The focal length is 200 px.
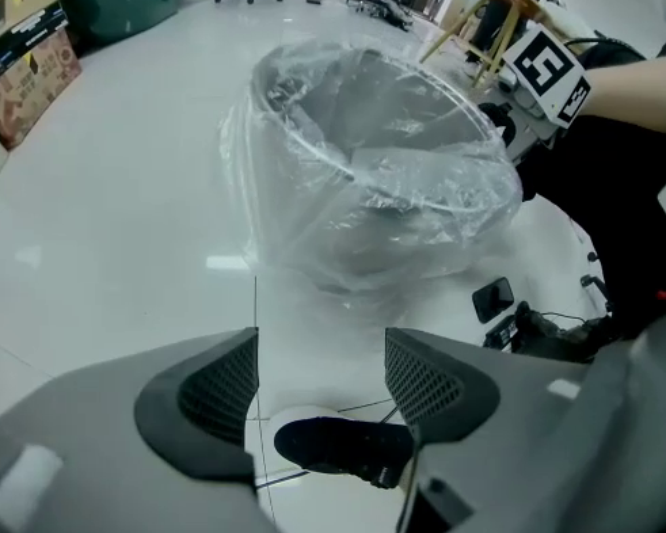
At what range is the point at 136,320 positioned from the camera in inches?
11.15

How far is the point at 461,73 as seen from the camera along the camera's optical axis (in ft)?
3.80

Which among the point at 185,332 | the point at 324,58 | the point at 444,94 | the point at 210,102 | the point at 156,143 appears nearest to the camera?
the point at 324,58

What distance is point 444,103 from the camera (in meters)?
0.20

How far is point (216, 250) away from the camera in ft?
1.17

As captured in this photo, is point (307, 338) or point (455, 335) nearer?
point (307, 338)

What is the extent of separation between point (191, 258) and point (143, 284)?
0.364ft

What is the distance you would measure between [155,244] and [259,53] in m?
0.94

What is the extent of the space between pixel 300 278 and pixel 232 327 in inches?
5.95

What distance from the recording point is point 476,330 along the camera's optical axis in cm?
45.8

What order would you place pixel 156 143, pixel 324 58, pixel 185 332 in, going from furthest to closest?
pixel 156 143, pixel 185 332, pixel 324 58

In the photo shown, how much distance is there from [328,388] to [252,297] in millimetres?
212

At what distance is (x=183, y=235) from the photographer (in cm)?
34.4

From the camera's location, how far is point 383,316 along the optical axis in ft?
1.34

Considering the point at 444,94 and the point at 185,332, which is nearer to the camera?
the point at 444,94

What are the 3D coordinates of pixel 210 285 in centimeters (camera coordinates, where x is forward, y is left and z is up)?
(34.0, 22.1, -4.0)

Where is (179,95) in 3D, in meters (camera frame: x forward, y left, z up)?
(0.420, 0.503, 0.545)

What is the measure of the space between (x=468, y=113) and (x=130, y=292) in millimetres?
612

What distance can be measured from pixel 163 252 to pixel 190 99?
52.4cm

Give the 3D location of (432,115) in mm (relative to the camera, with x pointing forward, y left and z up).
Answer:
(214, -137, 194)

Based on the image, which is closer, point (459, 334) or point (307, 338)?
point (307, 338)

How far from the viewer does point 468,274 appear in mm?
495

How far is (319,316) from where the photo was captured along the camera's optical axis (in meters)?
0.38
